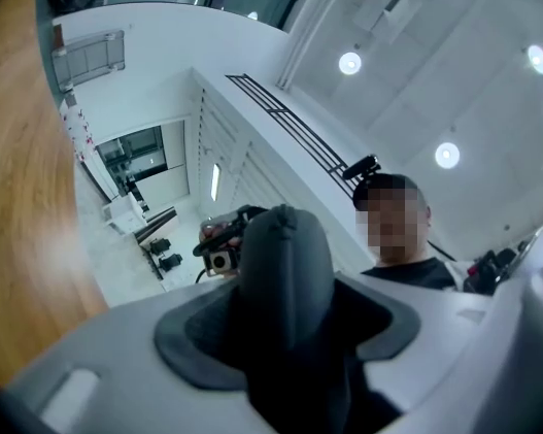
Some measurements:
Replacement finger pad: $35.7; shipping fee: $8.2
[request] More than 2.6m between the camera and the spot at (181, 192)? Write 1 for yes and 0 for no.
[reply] 1
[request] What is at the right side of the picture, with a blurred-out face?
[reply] A person
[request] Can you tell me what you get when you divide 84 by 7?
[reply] 84 divided by 7 is 12.
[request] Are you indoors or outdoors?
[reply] Indoors
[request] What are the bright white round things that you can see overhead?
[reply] Ceiling lights
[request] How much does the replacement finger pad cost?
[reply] The replacement finger pad costs $35.7.
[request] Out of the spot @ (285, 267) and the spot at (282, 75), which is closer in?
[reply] The spot @ (285, 267)
